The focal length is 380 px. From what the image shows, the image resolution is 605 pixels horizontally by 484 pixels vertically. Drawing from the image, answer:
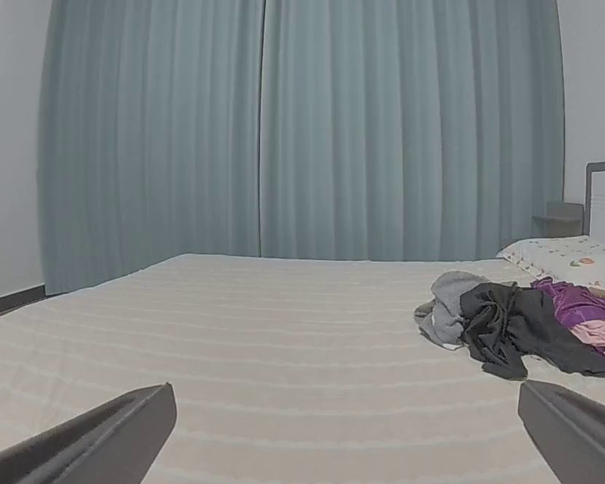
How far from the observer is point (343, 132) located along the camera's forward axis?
6.266ft

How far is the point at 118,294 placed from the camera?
1.12 metres

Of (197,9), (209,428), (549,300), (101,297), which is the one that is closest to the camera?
(209,428)

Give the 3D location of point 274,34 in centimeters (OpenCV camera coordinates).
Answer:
(-17.4, -114.0, 189.5)

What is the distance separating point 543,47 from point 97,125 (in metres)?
2.71

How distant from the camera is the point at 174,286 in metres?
1.24

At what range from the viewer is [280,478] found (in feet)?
1.31

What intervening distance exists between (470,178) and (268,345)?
1.52 metres

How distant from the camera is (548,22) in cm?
160.8

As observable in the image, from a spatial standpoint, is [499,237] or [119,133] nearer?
[499,237]

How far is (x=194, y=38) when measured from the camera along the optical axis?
1.98 m

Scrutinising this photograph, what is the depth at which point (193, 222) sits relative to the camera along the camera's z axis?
213.2 cm

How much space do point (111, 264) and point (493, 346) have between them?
227.1cm

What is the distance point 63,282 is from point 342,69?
90.16 inches

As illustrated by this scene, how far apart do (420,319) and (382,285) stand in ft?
1.26

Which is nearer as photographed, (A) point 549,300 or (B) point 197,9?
(A) point 549,300

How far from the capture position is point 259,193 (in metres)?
2.04

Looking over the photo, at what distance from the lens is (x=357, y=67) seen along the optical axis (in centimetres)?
184.3

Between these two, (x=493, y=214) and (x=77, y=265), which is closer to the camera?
(x=493, y=214)

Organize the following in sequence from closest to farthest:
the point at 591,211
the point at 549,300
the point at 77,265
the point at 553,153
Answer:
the point at 549,300 < the point at 591,211 < the point at 553,153 < the point at 77,265

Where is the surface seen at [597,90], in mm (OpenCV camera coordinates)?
(1366, -691, 1336)

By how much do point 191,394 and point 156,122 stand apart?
6.255 ft

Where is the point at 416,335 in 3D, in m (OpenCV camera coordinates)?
(0.247, 0.209, 0.795)
